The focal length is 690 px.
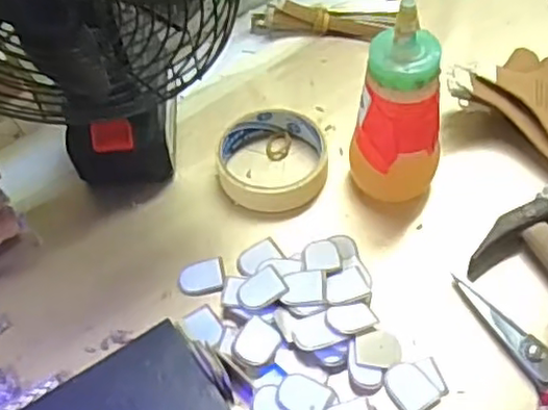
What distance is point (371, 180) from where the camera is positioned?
0.503 m

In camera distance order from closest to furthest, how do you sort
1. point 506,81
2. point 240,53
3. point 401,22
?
point 401,22, point 506,81, point 240,53

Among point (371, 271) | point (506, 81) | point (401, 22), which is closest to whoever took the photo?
point (401, 22)

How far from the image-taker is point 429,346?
448 mm

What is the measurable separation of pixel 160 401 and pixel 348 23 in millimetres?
380

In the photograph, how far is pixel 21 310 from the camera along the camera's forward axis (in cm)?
48.8

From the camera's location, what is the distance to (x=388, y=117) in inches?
17.84

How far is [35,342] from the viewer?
473 millimetres

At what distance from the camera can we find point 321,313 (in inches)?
17.72

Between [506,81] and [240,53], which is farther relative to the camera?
[240,53]

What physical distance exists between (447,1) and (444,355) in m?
0.366

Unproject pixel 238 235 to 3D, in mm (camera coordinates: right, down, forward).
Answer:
(-27, 23, 514)

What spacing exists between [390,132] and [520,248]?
12.7 cm

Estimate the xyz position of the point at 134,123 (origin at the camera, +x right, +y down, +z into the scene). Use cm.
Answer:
(-10.0, -5.9, 49.9)

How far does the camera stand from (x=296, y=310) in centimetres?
45.4

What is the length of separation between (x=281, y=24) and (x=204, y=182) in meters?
0.183

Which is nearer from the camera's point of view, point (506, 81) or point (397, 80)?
point (397, 80)

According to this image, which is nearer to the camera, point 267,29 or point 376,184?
point 376,184

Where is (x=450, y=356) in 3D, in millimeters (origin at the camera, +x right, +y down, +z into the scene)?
(114, 98, 442)

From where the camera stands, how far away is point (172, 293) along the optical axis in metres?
0.488

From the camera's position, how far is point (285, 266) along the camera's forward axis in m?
0.476

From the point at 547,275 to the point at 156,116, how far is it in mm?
300

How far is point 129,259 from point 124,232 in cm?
2.6
